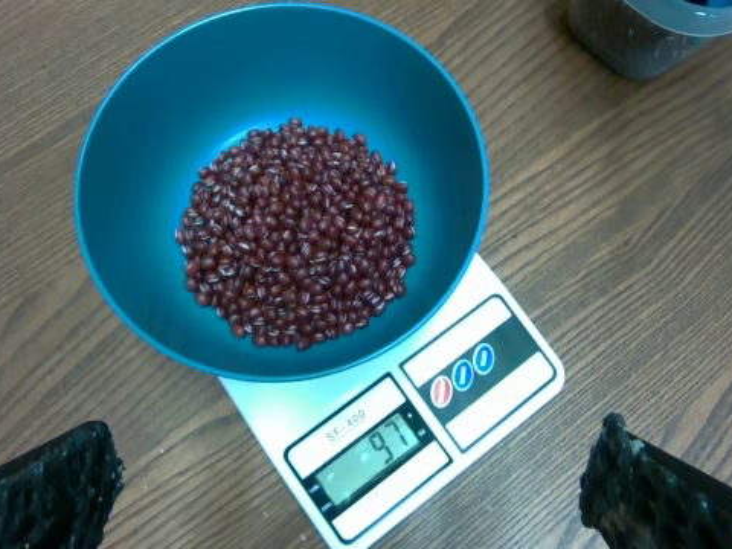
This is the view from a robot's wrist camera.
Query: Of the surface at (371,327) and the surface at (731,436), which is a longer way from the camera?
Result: surface at (731,436)
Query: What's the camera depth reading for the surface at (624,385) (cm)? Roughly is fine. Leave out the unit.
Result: 28
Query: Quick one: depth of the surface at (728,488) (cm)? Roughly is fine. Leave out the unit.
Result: 7
